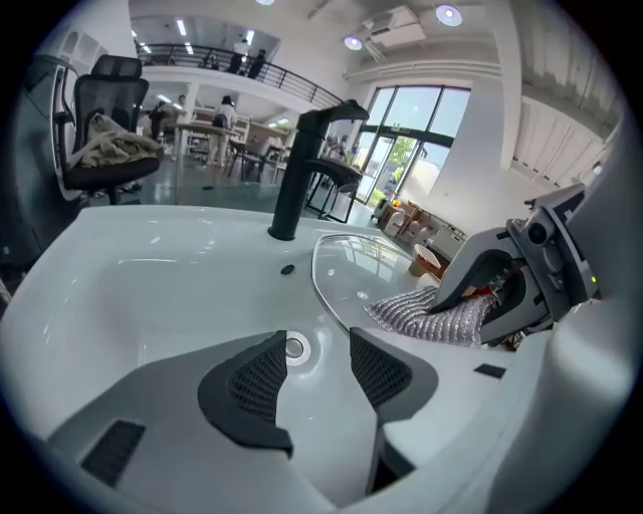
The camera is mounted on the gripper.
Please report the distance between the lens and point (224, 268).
Somewhere near 14.9 cm.
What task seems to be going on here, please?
Handling a shiny, ridged item at a sink
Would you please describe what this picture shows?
A fisheye view from a gripper over a glossy white sink with a black faucet, with another robotic gripper holding a shiny, ridged, pinkish-silver item on the right, and a bright, open workspace with chairs, tables and people behind.
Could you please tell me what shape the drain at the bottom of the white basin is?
Round
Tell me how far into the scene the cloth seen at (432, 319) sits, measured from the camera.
Maybe 8.3 cm.
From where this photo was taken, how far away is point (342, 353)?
It's roughly 12.7 cm from the lens.
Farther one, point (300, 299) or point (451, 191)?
Point (451, 191) is more distant.
